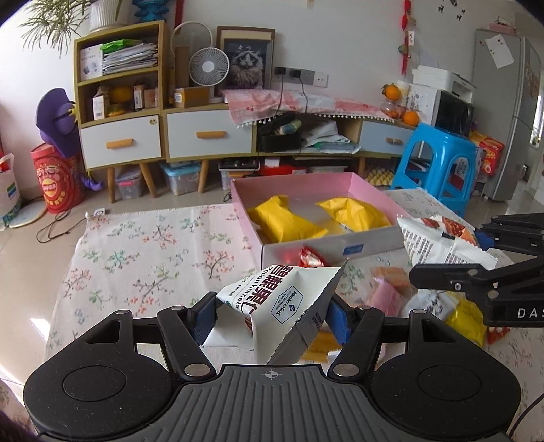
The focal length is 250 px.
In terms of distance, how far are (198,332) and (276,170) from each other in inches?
44.09

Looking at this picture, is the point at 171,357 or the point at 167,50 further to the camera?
the point at 167,50

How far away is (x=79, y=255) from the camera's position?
0.299 m

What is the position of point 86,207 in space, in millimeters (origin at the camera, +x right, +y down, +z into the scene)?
(-902, -133, 986)

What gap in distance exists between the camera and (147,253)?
12.65 inches

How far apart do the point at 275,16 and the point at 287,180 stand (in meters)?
1.123

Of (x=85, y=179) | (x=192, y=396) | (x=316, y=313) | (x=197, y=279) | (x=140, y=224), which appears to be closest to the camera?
(x=192, y=396)

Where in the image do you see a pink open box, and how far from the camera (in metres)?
(322, 218), 0.424 metres

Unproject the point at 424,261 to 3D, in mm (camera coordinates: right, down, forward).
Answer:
(97, 17, 140)

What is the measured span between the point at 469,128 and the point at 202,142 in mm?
1711

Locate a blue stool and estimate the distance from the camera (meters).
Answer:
(438, 159), 0.955 meters

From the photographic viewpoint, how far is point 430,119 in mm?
1175

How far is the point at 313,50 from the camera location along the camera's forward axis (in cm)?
109.5

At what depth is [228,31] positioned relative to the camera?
2.999ft

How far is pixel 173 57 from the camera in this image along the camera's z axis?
85.7 centimetres

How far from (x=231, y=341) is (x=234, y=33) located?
1.314 metres

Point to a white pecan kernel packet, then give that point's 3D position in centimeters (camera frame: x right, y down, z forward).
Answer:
(282, 298), at (0.4, 3.0, 11.8)

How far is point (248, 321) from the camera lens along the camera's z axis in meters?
0.113

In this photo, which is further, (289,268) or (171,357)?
(289,268)

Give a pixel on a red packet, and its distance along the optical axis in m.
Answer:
(309, 260), 0.289 m

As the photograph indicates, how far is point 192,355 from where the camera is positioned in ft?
0.217
